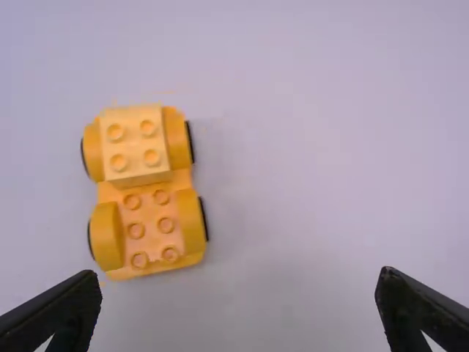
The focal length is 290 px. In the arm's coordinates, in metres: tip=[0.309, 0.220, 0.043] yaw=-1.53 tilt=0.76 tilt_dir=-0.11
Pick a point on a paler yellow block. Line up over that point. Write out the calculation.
Paler yellow block: pixel (135, 146)
Spot straight below the gripper: (219, 278)
Gap right in the picture ~ -0.045 m
Gap up in the picture ~ 0.065 m
Picture right, in the arm's axes = (cos(yaw), sin(yaw)) = (cos(-1.53), sin(-1.53)) = (0.041, -0.999)
Picture up, in the arm's axes = (-sin(yaw), cos(yaw)) = (0.999, 0.041)
Move = gap right * picture right + gap up * picture up = -0.045 * (0.041, -0.999) + 0.065 * (0.999, 0.041) = (0.063, 0.048) m
Target = tip + move = (0.309, 0.220) + (0.063, 0.048) = (0.372, 0.268) m
Length of the move = sqrt(0.063**2 + 0.048**2) = 0.079 m
Lined up to begin with (within 0.02 m)? 0.079 >= 0.02, so no
